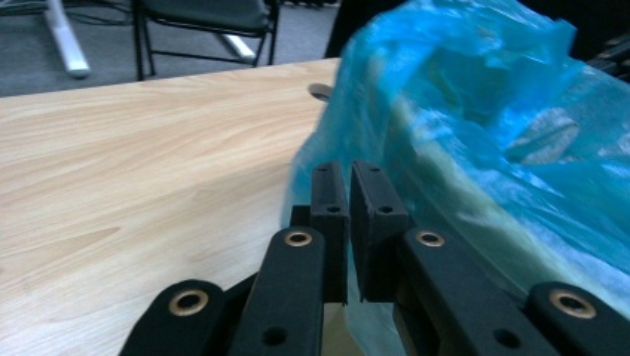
From the lens, point (248, 198) is about 31 cm away.
Point (311, 267) and point (248, 198) sit about 26 cm from each other.
The extra depth of point (314, 27) over point (271, 147) is 185 cm.
The range from the camera to point (311, 267) is 6 cm.
From the look of it, point (20, 111) is 31 cm from the camera.
The distance of point (61, 195) from point (20, 111) is about 12 cm.
In camera coordinates, point (61, 195) has a depth of 26 cm.
